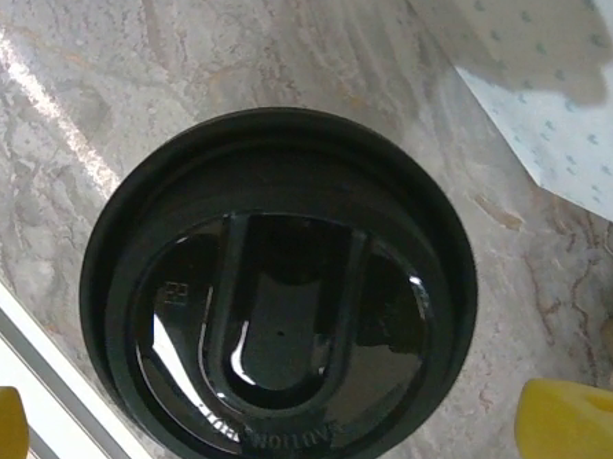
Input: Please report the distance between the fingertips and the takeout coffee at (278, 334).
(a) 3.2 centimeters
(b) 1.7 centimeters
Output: b
